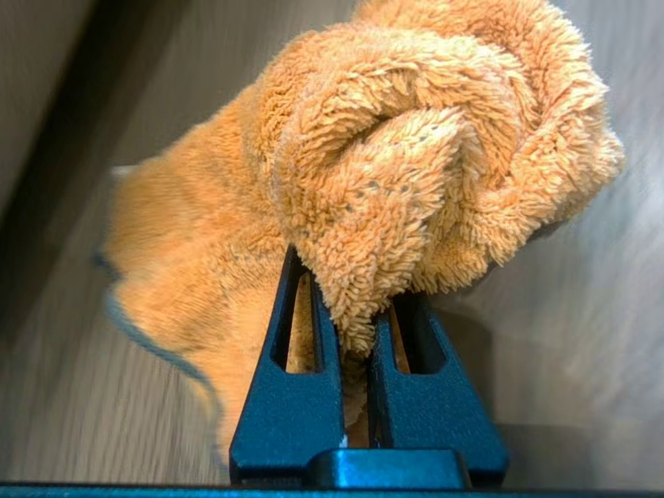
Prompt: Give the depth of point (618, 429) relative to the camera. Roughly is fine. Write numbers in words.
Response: Five inches

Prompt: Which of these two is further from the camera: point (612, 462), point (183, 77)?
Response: Point (183, 77)

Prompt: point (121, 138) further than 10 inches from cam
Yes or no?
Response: No

